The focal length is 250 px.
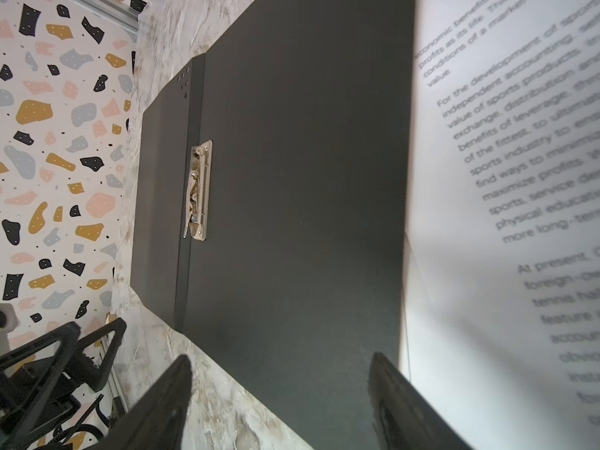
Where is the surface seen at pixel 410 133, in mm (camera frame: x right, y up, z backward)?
(52, 41, -125)

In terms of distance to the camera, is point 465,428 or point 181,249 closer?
point 465,428

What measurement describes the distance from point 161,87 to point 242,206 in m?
0.322

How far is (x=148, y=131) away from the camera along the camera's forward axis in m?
0.417

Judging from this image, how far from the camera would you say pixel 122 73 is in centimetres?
56.8

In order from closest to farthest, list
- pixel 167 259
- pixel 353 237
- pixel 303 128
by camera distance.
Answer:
1. pixel 353 237
2. pixel 303 128
3. pixel 167 259

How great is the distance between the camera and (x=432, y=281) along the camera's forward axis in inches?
4.57

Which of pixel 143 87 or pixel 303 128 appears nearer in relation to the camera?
pixel 303 128

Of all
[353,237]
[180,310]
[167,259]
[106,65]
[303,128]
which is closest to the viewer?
[353,237]

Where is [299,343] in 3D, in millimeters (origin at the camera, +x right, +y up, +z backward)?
(-1, -71, -164)

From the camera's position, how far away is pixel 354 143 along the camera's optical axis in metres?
0.145

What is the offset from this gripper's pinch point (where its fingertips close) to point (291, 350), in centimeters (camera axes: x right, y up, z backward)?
(0.2, -2.8, -7.3)

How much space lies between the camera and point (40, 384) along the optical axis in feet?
0.650

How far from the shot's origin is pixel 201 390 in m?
0.247

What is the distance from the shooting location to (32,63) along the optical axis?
1.513 ft

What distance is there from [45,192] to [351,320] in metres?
0.691

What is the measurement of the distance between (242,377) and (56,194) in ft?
1.999

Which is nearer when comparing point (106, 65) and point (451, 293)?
point (451, 293)

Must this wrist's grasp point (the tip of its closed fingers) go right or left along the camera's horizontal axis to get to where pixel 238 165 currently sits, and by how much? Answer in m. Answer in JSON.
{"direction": "left", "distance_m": 0.047}

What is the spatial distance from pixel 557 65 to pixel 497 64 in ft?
0.057

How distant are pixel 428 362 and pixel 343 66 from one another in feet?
0.499

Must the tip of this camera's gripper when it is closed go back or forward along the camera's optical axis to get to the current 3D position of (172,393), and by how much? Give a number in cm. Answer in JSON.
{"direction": "back", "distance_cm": 2.0}

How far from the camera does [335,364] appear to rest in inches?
5.71

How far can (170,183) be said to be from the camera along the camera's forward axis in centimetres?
32.9

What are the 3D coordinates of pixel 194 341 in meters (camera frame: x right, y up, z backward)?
(-0.112, -0.115, -0.259)

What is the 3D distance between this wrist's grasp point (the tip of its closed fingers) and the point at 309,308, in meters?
0.067

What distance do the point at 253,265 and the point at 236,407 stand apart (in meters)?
0.114
